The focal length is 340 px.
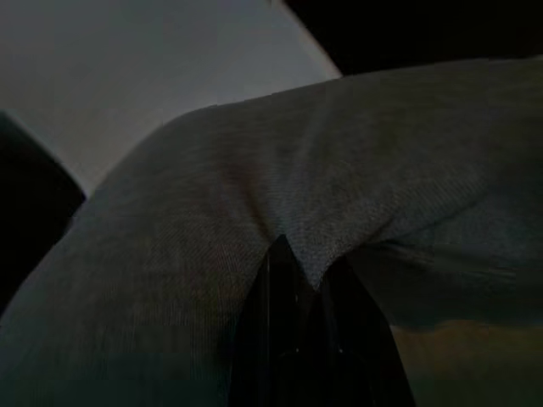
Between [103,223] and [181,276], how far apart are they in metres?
0.04

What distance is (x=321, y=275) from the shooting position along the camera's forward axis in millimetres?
85

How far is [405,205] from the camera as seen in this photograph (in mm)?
85

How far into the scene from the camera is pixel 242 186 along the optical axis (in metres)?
0.11

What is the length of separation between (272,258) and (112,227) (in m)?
0.06

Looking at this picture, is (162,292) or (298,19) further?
(298,19)

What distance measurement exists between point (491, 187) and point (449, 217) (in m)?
0.01

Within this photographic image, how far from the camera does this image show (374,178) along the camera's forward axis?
8.9 centimetres

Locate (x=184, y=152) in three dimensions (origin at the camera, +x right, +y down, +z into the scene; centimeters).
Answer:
(-3.3, -1.7, 13.1)

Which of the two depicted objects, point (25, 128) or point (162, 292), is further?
point (25, 128)

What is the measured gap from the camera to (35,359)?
9.0 centimetres

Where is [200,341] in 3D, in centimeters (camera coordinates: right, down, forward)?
(-1.8, 3.6, 8.8)

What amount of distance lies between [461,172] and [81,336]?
0.344ft

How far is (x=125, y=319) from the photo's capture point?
0.298ft

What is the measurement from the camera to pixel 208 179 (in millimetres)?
117

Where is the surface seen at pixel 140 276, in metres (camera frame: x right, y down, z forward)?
(-0.037, 0.022, 0.097)

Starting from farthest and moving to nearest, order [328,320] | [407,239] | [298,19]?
[298,19], [407,239], [328,320]

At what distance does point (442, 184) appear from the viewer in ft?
0.28

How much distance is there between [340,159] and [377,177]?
0.045 feet

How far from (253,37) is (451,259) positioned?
36.4 centimetres

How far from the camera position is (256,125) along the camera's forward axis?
12.6 cm

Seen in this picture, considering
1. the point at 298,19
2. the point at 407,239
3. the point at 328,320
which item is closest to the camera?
the point at 328,320

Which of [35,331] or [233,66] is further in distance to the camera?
[233,66]
